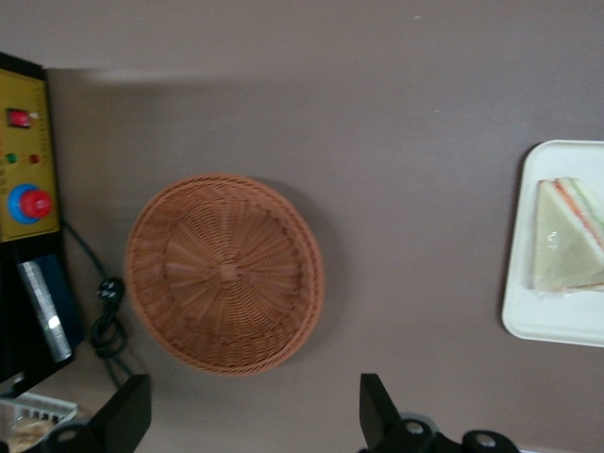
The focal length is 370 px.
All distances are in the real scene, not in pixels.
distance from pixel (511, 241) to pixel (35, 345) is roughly 27.3 inches
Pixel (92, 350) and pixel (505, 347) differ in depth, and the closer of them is pixel (505, 347).
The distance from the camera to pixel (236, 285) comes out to 21.7 inches.
